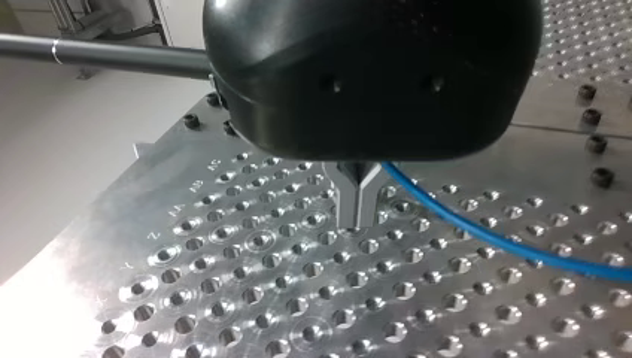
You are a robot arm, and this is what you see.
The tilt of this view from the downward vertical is 51°.
